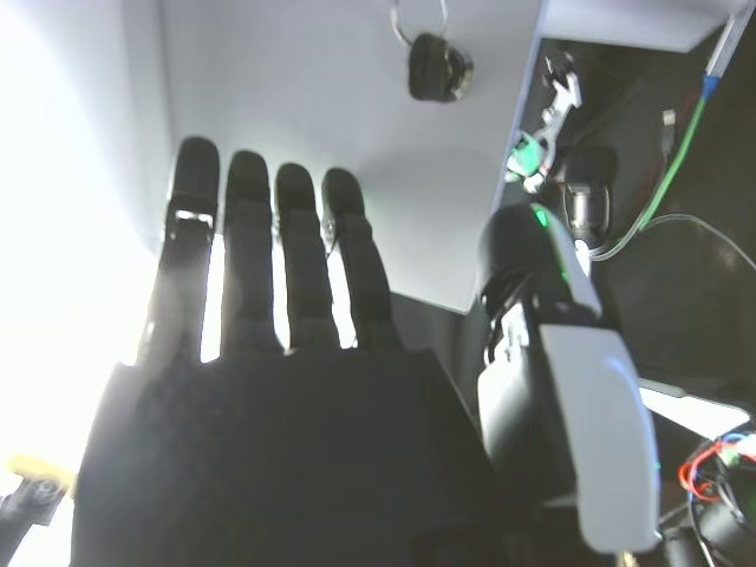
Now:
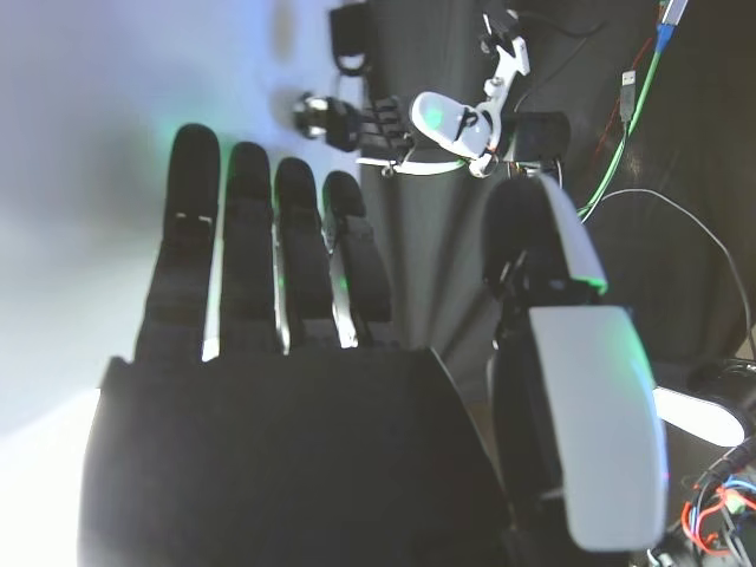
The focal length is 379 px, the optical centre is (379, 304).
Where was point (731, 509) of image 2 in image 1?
[725, 461]
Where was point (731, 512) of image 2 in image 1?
[725, 463]
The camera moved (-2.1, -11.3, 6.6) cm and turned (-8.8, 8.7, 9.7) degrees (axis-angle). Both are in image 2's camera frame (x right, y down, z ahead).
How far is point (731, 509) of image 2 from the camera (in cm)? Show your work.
Match in image 1: (725, 461)
Lens distortion: too large to triangulate
Estimated depth: about 24.6 cm
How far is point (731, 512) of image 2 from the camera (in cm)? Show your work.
Match in image 1: (725, 463)
Lens distortion: too large to triangulate
Estimated depth: about 24.6 cm
